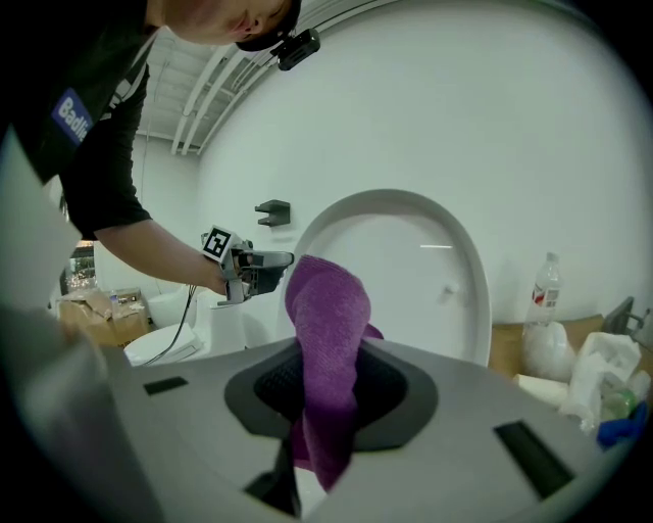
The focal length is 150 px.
Depth to the spot at pixel (204, 257), please. Use mm.
Answer:
258
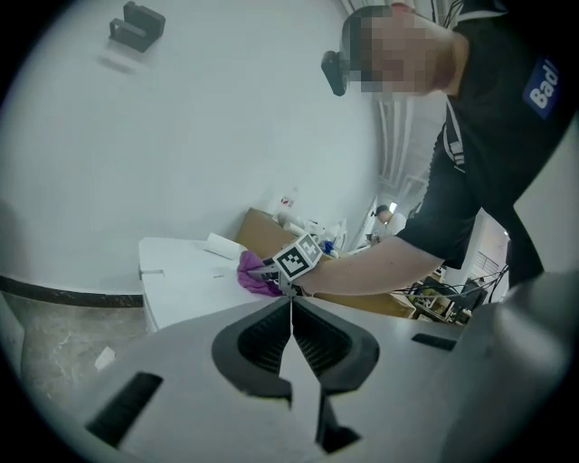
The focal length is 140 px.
Depth to the cloth at (247, 262), please. Use mm.
Answer:
349
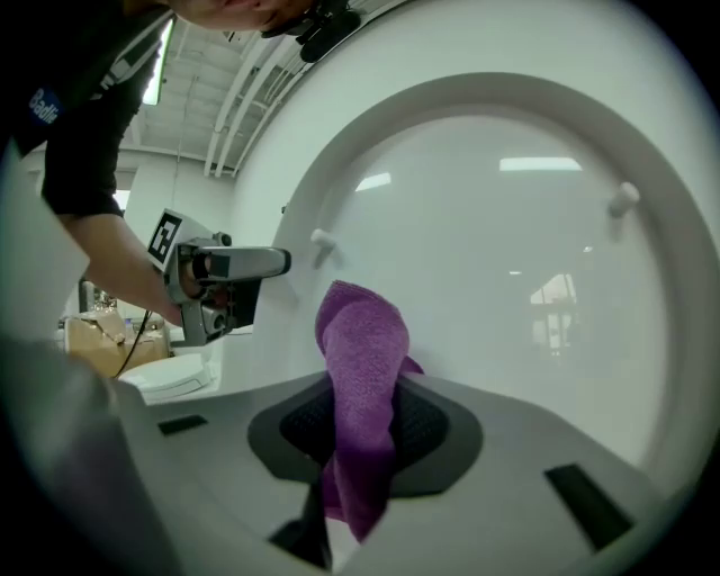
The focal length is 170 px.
Depth to the cloth at (363, 361), please. Use mm.
Answer:
83
